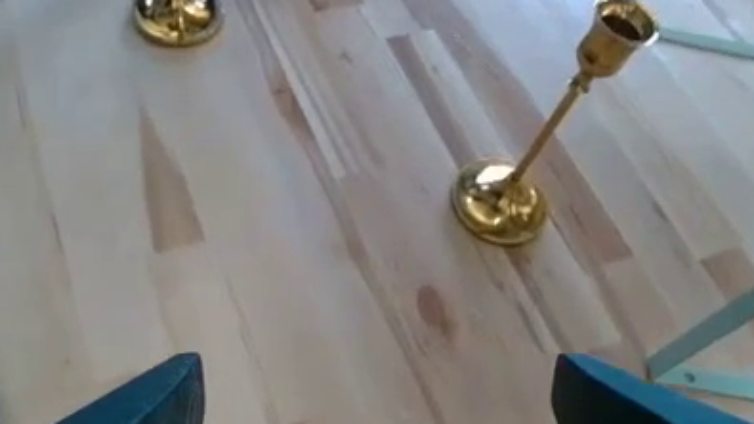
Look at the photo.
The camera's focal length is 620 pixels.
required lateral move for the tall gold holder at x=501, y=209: Right.
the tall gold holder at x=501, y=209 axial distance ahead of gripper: 0.301 metres.
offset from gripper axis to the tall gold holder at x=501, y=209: Right by 0.100 metres; down by 0.050 metres.
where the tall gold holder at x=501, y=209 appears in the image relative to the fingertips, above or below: Above.
